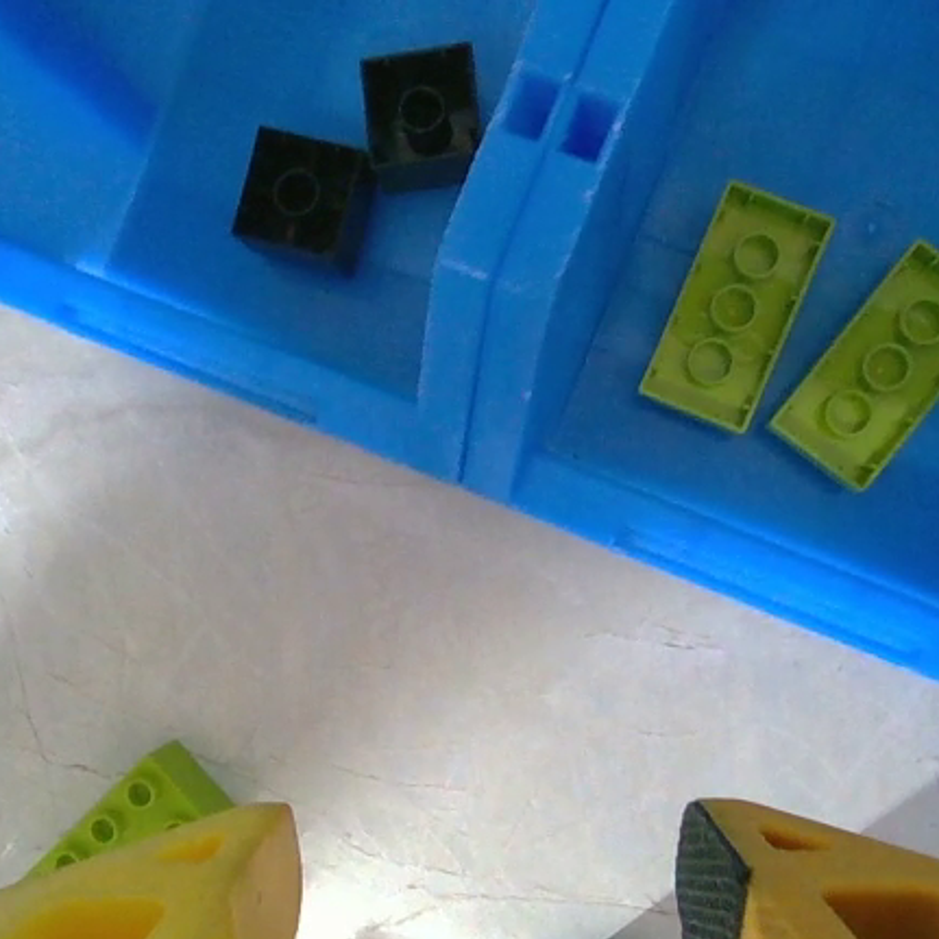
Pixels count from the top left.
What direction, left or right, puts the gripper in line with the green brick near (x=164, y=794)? Going by the photo, left.
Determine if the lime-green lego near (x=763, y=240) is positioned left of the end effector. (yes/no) No.
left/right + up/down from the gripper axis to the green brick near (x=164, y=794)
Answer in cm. Shift 9.4 centimetres left and 11.0 centimetres down.
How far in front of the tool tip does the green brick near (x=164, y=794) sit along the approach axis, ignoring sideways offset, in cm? About 12.3 centimetres along the axis.
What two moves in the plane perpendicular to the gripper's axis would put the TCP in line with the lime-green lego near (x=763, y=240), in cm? Move 7.9 centimetres right and 3.9 centimetres up.
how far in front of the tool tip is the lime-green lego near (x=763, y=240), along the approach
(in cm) 18.3 centimetres forward.
